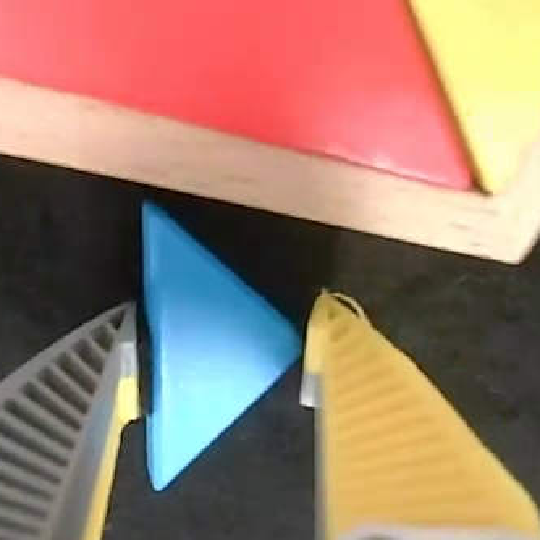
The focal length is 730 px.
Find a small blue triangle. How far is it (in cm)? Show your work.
Pixel: (204, 346)
Edge pixels: (150, 346), (299, 339)
Size in pixels = √((299 − 150)² + (346 − 339)²) = 149 px
Physical size ≈ 2.4 cm
Distance = focal length × physical size ÷ size in pixels = 730 × 2.4 ÷ 149 = 11.8 cm
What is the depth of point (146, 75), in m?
0.102
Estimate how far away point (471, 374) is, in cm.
13.3
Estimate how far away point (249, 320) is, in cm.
11.4
